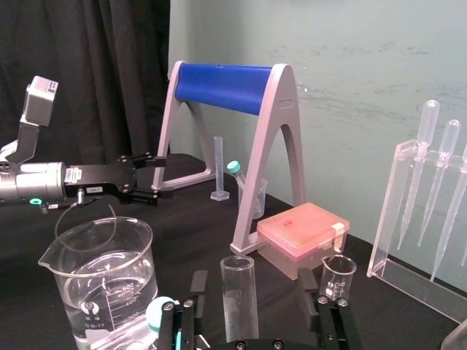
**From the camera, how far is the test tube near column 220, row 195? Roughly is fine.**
63 cm

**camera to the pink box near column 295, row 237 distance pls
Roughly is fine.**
39 cm

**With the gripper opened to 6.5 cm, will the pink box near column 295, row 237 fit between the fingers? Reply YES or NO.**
NO

